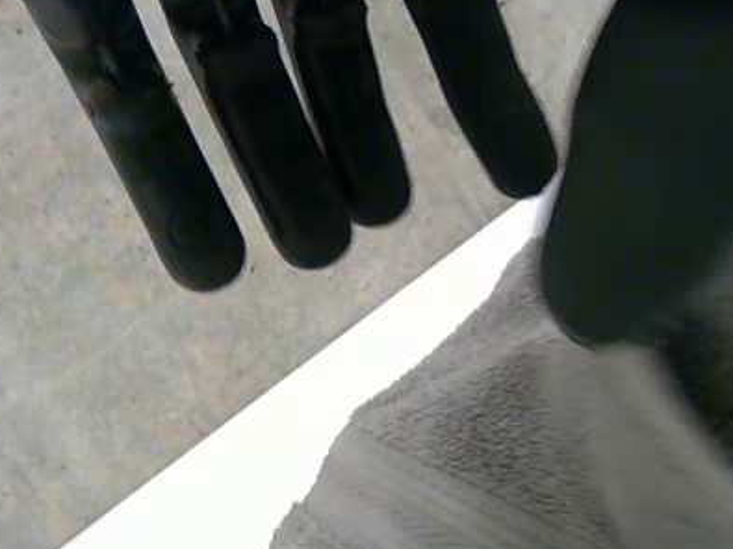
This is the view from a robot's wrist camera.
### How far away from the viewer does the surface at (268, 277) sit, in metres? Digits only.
0.681

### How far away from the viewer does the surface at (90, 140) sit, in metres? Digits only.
0.644

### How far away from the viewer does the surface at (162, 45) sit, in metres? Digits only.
0.650

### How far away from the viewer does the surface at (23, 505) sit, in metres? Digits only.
0.655

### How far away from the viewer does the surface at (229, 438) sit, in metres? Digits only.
0.616

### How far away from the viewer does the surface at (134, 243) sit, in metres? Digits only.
0.657

